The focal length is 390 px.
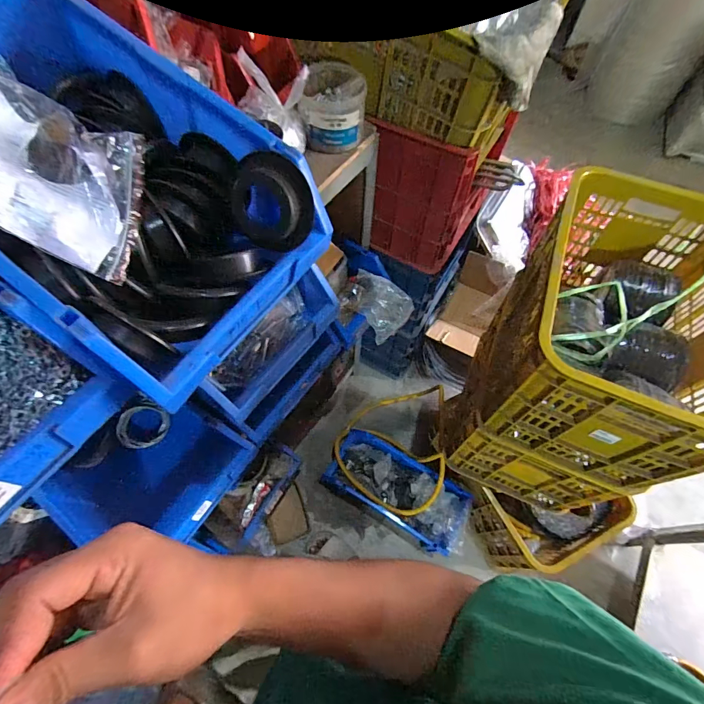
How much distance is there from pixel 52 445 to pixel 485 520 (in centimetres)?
117.6

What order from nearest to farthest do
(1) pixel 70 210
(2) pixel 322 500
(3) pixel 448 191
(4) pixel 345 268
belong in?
(1) pixel 70 210, (3) pixel 448 191, (4) pixel 345 268, (2) pixel 322 500

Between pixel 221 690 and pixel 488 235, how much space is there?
1.50 metres

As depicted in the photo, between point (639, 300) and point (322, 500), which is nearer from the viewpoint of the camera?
point (639, 300)

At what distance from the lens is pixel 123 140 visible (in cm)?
42.5

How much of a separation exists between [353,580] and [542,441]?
60.9 centimetres

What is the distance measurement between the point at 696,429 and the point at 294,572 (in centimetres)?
57.7

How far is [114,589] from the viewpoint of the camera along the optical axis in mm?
199

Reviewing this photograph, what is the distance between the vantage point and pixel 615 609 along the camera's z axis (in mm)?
1112

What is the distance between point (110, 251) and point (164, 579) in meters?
0.33

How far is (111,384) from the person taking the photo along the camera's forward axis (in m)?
0.36

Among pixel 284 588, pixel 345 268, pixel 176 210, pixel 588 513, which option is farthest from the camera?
pixel 588 513

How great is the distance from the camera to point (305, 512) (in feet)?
4.33

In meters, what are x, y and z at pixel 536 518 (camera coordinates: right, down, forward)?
(0.559, 0.506, 1.173)

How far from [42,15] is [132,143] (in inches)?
6.87

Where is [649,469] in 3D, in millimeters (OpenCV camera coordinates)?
(548, 217, 711)

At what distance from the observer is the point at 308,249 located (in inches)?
19.00

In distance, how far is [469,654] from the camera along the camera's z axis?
26.2 centimetres

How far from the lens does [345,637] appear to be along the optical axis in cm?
27.2

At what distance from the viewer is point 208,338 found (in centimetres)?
41.5

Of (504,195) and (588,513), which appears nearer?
(588,513)

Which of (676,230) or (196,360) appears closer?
(196,360)

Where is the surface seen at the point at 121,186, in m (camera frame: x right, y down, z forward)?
(-0.254, -0.182, 0.426)
